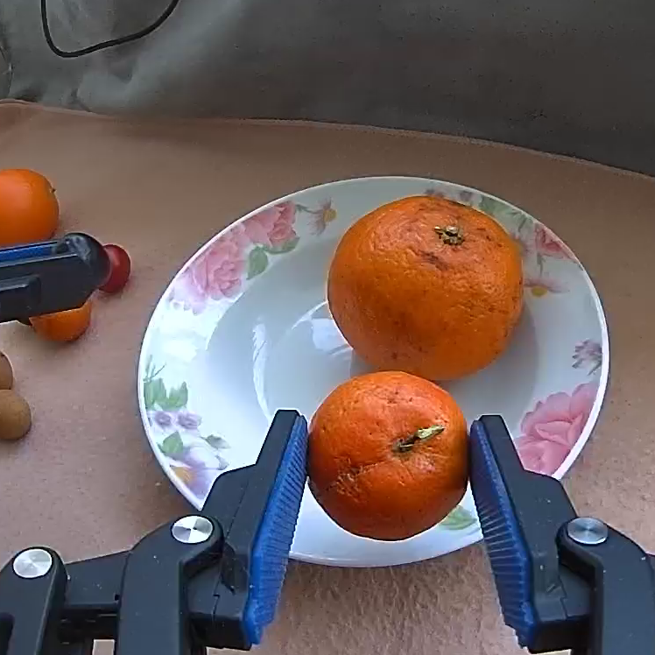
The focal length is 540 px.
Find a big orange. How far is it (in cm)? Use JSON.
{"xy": [425, 289], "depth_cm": 18.2}
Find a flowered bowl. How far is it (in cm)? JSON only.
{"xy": [240, 341], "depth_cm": 22.7}
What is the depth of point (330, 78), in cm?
29.7
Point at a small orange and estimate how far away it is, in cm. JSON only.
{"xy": [386, 447], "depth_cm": 11.0}
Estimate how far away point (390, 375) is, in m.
0.12
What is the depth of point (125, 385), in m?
0.23
